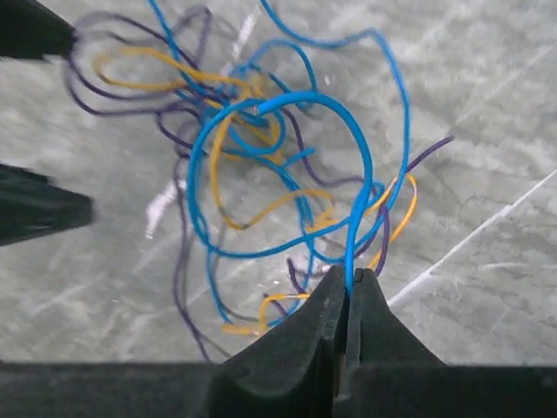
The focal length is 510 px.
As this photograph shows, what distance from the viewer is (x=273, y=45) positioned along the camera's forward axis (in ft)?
0.738

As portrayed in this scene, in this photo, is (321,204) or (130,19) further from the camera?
(130,19)

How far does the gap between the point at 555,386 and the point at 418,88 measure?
0.616ft

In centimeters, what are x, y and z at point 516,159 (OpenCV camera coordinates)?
(9.4, -2.0, 19.0)

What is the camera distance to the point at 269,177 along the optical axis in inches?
9.02

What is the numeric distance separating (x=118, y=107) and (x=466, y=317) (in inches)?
7.30

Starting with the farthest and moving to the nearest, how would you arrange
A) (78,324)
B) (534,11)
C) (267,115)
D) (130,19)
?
1. (78,324)
2. (130,19)
3. (267,115)
4. (534,11)

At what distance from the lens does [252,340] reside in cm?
23.7

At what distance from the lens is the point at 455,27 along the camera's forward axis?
0.643 feet

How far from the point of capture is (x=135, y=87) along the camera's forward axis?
0.824ft

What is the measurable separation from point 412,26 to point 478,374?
0.196 meters

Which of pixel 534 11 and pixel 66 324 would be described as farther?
pixel 66 324

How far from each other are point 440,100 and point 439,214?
0.047 meters

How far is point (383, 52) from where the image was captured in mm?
207

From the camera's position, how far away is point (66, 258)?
10.68 inches

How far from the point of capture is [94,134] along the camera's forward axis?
0.856 feet

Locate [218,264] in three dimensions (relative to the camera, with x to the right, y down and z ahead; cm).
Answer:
(-2.6, 2.5, 24.1)

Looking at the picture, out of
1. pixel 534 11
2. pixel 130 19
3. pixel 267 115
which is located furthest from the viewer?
pixel 130 19

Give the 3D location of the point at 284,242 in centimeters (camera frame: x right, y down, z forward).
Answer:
(0.4, 1.5, 22.8)

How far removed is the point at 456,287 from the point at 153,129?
0.508 ft

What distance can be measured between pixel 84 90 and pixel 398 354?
226 mm

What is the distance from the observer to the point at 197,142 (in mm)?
234
